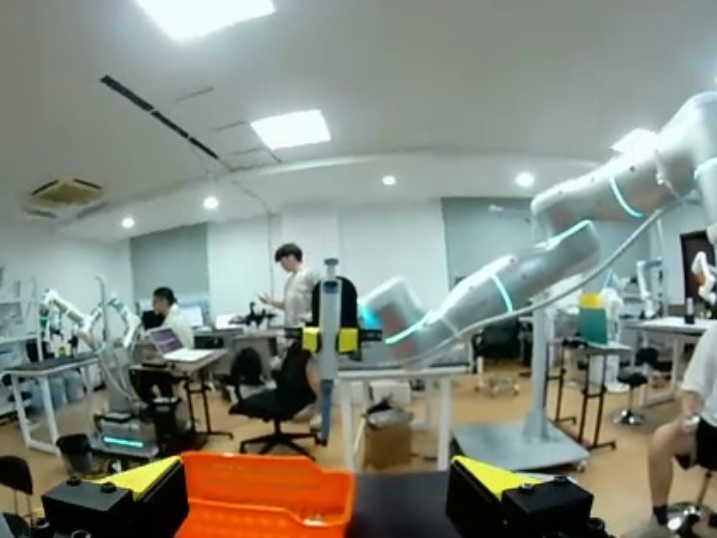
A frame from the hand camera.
In this picture, how far from the camera is the surface at column 282, row 128?
~2.97 m
Is it the case that the surface at column 594, row 304 is closer to the camera than the surface at column 448, row 65?
no
Does the surface at column 161, row 127 lie beyond 5 m of the camera?
no
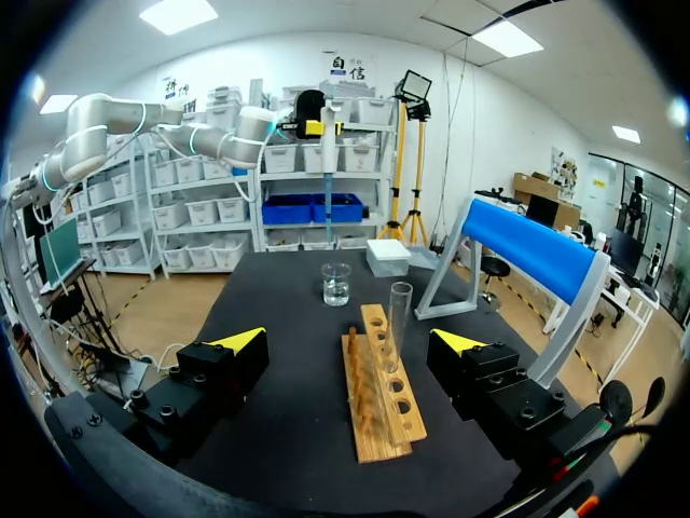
In this picture, how far from the camera is the surface at column 268, row 336?
~0.41 m
Is it the case that the surface at column 482, row 113 is closer to the camera than the surface at column 284, row 218?
no
Does the surface at column 390, row 368 lie beyond 0.4 m of the camera?
no
